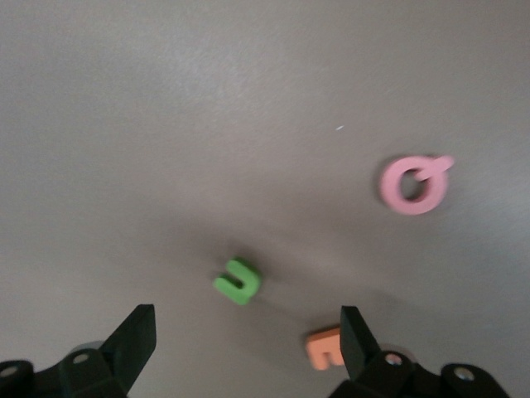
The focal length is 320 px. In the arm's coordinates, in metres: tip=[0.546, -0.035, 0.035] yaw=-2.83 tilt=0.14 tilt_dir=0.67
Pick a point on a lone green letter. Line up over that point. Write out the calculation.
Lone green letter: pixel (238, 281)
Where the gripper would land: (260, 290)
Error right in the image ≈ -0.014 m
Error up in the image ≈ 0.007 m
Image right, in the arm's axes = (cos(yaw), sin(yaw)) = (cos(-2.83), sin(-2.83)) = (-0.952, -0.307)
Image up, in the arm's axes = (-sin(yaw), cos(yaw)) = (0.307, -0.952)
Move = error right · image right + error up · image up = -0.014 · (-0.952, -0.307) + 0.007 · (0.307, -0.952) = (0.015, -0.002) m
New position = tip + move = (0.546, -0.035) + (0.015, -0.002) = (0.561, -0.037) m
Length of the move = √(0.015² + (-0.002)²) = 0.015 m
Lined up already (within 0.02 m)? 0.015 < 0.02, so yes
